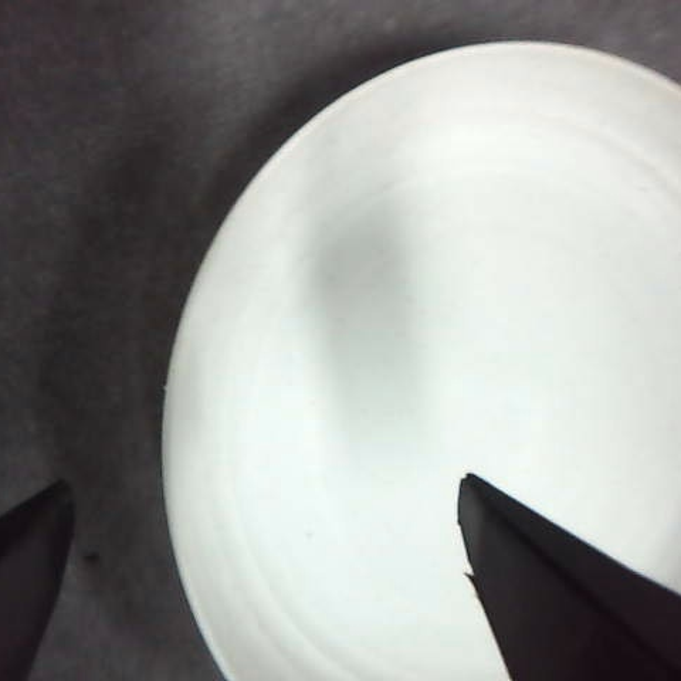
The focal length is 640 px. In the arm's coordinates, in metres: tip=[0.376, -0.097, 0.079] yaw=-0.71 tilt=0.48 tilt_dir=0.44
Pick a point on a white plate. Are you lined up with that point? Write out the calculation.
White plate: at (444, 371)
Where the gripper would land: (237, 469)
Offset right in the image: about 0.064 m
Offset up in the image: about 0.026 m
Image right, in the arm's axes = (cos(yaw), sin(yaw)) = (cos(-0.71), sin(-0.71)) = (0.758, -0.652)
Image up, in the arm's axes = (-sin(yaw), cos(yaw)) = (0.652, 0.758)
Move = offset right * image right + offset up * image up = 0.064 * (0.758, -0.652) + 0.026 * (0.652, 0.758) = (0.065, -0.022) m
Goal = tip + move = (0.376, -0.097) + (0.065, -0.022) = (0.441, -0.119) m
Distance to move = sqrt(0.065^2 + (-0.022)^2) = 0.069 m
Lined up (within 0.02 m)? 0.069 >= 0.02, so no
